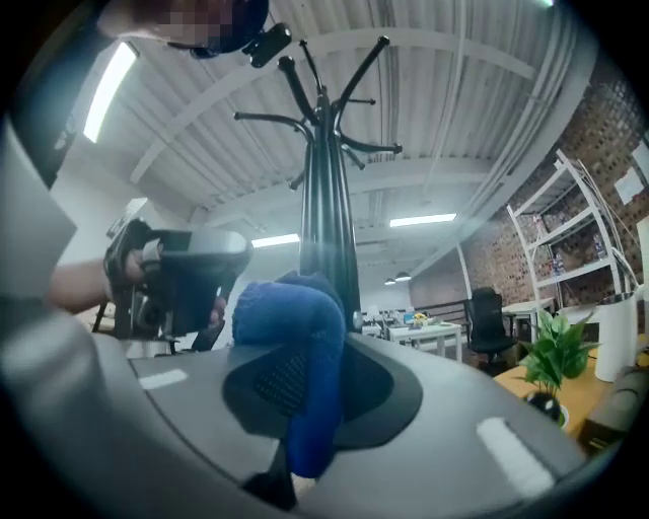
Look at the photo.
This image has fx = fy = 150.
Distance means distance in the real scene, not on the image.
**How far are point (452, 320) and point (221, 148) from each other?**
approximately 5402 mm

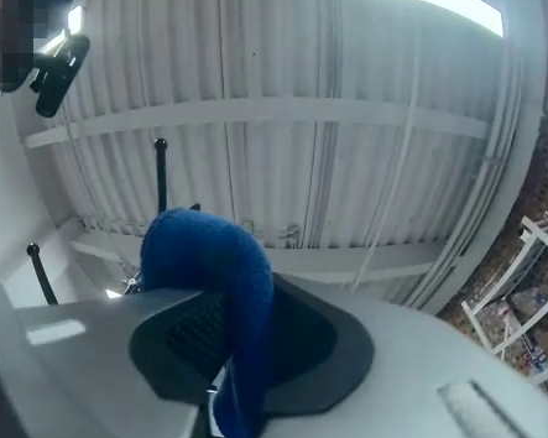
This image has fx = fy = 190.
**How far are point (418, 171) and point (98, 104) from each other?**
approximately 3322 mm

